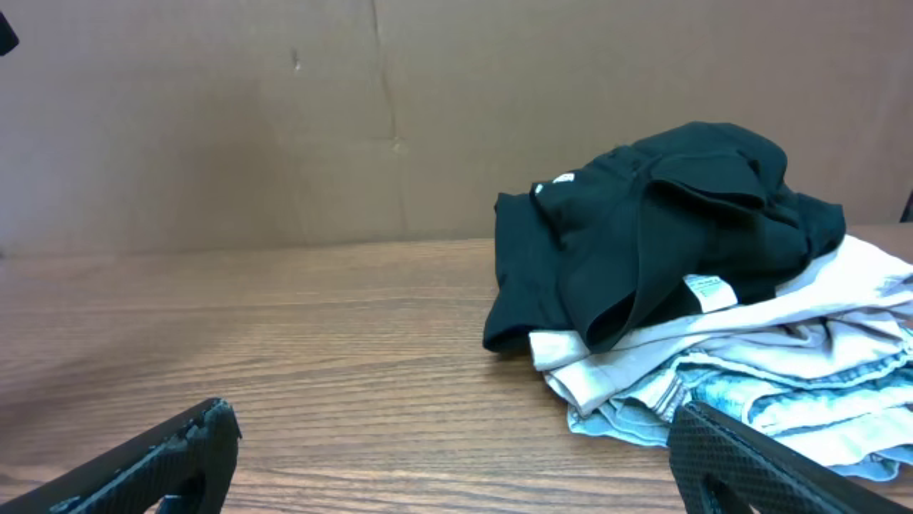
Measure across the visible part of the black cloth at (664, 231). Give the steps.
True size ≈ 18.4 cm
Opposite edges: (558, 265), (792, 191)
Size in pixels = √((792 - 558)² + (265 - 191)²) = 245 px
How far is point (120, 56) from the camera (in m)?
0.545
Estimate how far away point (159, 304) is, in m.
0.536
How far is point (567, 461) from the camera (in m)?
0.302
